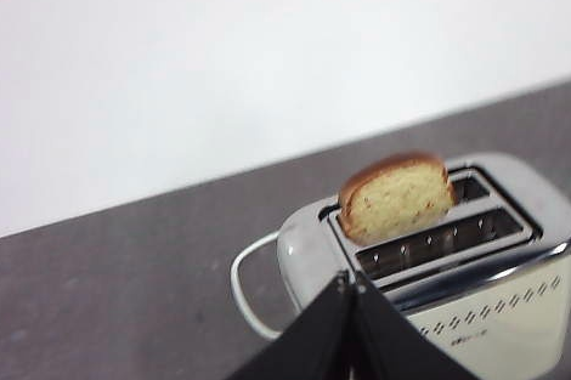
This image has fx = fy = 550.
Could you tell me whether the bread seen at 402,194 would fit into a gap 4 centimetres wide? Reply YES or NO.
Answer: NO.
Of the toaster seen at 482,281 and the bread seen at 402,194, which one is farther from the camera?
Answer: The bread.
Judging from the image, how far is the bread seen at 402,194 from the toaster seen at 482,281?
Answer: 10.7 centimetres.
